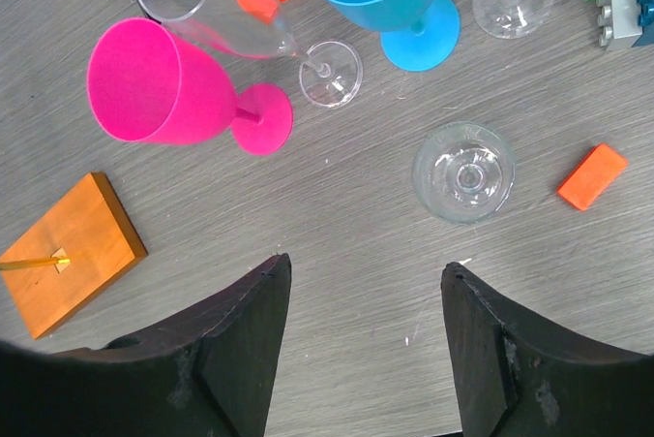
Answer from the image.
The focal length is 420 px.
Cutting a strip off one side of this photo to lose the pink cup seen at [163, 98] but keep the blue goblet seen at [404, 11], which side should I cut, left or right? left
Numbering the items starting from the image's left edge, which gets number 1, the blue goblet seen at [404, 11] or the pink cup seen at [163, 98]? the pink cup
